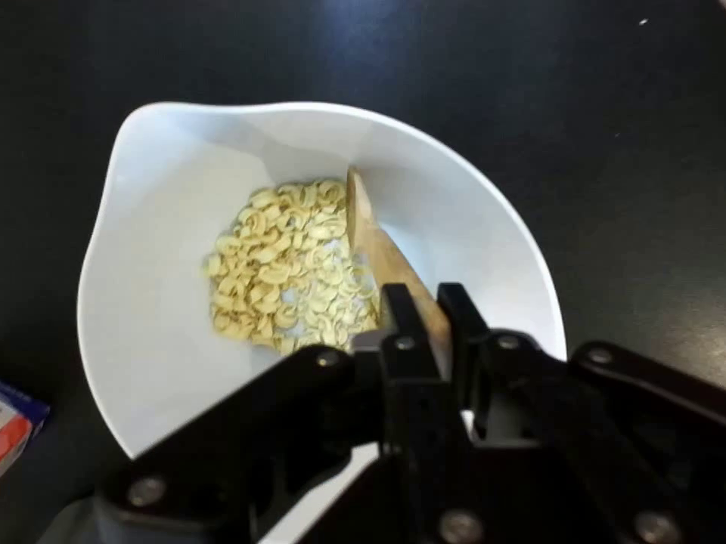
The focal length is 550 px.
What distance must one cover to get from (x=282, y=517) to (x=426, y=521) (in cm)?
4.6

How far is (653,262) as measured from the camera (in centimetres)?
48.2

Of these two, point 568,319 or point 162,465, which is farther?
point 568,319

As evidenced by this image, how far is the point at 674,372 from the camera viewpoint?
120 mm

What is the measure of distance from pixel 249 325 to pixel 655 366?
1.175ft

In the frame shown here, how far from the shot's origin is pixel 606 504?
0.08 meters

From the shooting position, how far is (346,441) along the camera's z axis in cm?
12.5

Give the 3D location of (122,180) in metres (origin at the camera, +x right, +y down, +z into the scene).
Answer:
(-0.139, -0.053, 0.311)

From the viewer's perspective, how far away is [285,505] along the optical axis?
0.359 ft

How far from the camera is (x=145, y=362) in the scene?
36.9 cm

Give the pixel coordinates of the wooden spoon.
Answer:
(389, 260)

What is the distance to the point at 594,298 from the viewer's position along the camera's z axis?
491 mm

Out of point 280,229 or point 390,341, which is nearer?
point 390,341

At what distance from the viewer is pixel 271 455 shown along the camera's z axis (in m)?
0.10

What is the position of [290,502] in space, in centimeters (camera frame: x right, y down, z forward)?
(-1.5, 4.7, 11.1)

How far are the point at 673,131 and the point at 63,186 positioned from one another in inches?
19.91

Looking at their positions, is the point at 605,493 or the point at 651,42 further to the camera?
the point at 651,42

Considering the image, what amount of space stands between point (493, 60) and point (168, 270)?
298 mm
